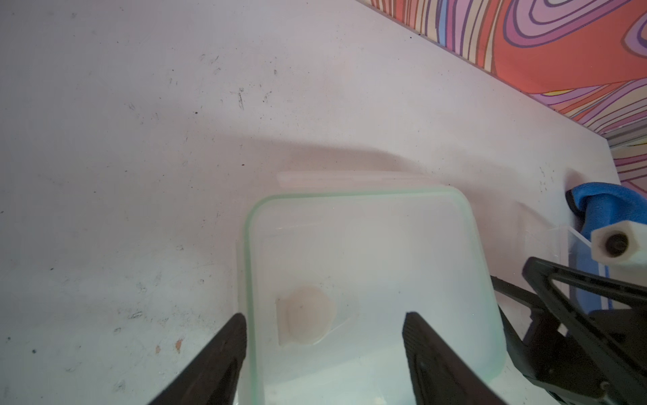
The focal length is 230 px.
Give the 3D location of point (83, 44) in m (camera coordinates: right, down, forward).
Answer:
(-0.195, -0.117, 0.183)

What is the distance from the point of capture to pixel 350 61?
28.9cm

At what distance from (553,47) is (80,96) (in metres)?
0.659

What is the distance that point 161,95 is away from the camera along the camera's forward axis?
195 mm

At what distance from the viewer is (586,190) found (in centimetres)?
39.4

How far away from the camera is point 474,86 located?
383 millimetres

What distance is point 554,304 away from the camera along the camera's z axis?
6.02 inches

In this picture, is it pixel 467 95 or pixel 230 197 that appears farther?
pixel 467 95

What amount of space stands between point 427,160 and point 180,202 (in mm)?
280

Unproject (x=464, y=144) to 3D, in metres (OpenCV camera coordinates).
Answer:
(0.205, -0.076, 0.334)

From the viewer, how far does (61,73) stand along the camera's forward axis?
0.172 m

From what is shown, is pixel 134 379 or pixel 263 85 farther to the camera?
pixel 263 85

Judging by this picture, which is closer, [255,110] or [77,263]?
[77,263]

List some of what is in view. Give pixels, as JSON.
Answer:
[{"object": "green-rimmed lid", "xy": [368, 262]}]

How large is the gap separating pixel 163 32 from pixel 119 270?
0.198 m

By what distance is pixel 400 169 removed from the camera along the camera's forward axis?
274 mm

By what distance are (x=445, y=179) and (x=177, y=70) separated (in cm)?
32.0

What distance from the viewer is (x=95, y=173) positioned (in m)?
0.165
